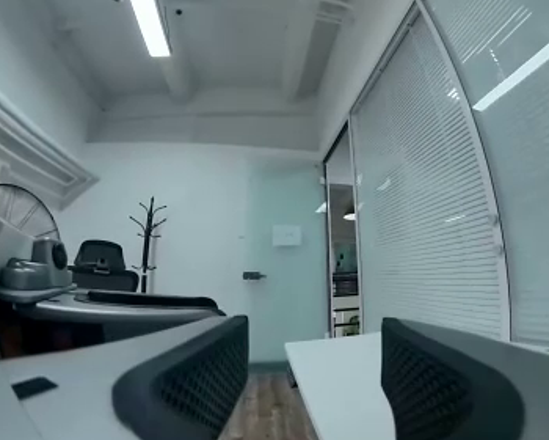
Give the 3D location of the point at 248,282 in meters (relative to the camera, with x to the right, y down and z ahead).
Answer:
(-0.252, 0.588, 2.244)

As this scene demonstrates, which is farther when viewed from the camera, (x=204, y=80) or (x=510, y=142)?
(x=204, y=80)

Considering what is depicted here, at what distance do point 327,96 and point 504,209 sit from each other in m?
2.242

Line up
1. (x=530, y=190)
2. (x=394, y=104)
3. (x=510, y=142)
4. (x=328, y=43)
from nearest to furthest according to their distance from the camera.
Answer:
(x=530, y=190) < (x=510, y=142) < (x=394, y=104) < (x=328, y=43)

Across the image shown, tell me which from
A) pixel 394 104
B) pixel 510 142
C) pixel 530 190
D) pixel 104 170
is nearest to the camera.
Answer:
pixel 530 190

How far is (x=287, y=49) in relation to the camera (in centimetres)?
211.9

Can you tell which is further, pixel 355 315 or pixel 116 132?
pixel 116 132

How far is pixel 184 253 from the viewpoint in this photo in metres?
2.283

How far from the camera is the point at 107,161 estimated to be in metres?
2.498

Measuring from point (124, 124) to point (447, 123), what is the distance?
129.21 inches

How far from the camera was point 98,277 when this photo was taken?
125.3cm

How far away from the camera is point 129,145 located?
2.553 meters

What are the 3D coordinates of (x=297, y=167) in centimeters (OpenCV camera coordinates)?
(24.1, -57.5, 253.1)

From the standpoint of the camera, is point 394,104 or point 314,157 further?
point 314,157

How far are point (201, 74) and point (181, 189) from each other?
1.444 m

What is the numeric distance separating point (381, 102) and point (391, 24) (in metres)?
0.480

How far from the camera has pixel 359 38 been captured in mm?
1441

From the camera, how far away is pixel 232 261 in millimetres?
2279

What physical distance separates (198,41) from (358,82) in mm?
1797

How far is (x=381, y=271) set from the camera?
1.231 m

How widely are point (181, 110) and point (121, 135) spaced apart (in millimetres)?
789

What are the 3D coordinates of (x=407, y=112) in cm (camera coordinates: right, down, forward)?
(64.8, -53.7, 98.6)

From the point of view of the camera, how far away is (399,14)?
905 mm
